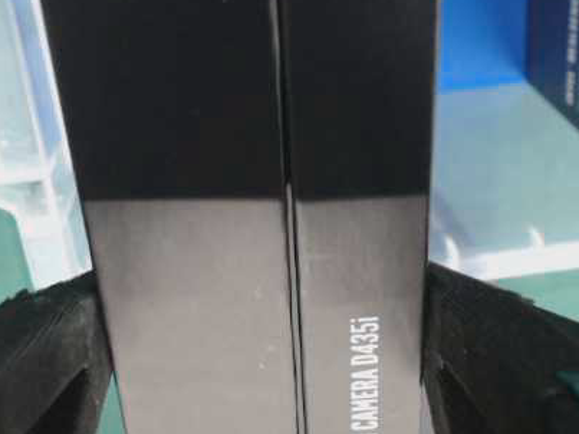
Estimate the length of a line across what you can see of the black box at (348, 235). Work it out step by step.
Actual span ≈ 2.0 cm
Endpoints: (294, 236), (425, 234)
Span in pixels = √((425 − 294)² + (236 − 234)²) = 131 px
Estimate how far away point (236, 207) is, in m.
0.139
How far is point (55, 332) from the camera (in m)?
0.131
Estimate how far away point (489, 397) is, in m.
0.120
